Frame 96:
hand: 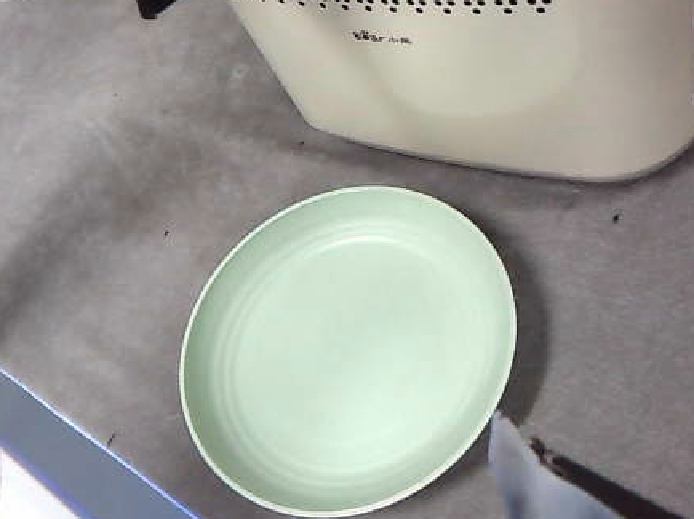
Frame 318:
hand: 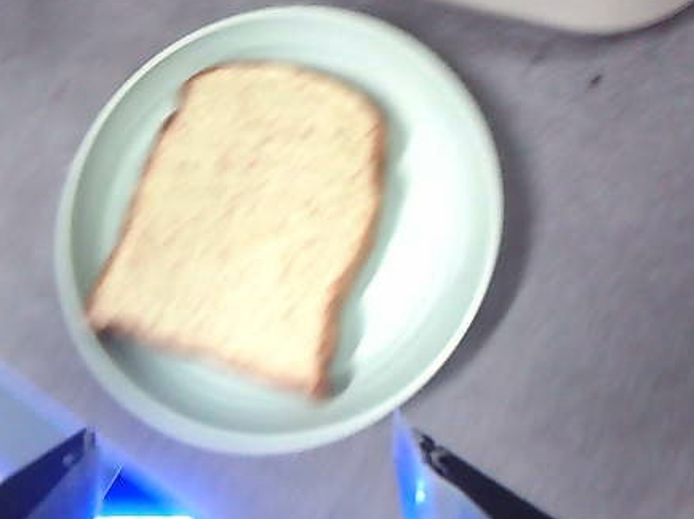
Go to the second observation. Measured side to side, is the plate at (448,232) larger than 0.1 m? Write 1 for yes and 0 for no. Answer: 1
